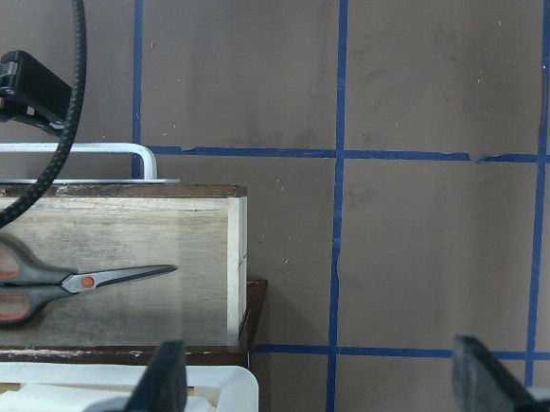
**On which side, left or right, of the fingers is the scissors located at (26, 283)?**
left

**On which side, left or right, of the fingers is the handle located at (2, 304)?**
left

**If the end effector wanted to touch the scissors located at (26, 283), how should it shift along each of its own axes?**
left by 25.4cm; down by 5.5cm; forward by 24.1cm

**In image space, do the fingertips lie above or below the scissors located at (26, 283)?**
below

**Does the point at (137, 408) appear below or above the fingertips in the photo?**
below

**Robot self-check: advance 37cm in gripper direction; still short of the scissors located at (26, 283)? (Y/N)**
N

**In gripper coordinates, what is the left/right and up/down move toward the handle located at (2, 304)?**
left by 27.6cm; down by 7.4cm

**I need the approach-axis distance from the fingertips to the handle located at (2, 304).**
23.8cm

